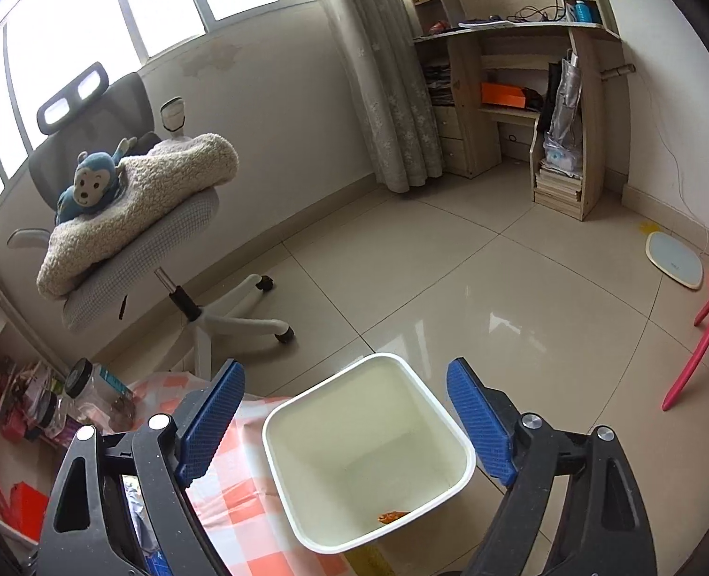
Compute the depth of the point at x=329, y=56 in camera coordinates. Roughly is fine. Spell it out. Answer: One hundred four centimetres
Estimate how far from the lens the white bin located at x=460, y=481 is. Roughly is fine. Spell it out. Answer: Twenty-four centimetres
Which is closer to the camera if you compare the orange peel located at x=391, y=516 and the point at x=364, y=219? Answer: The orange peel located at x=391, y=516
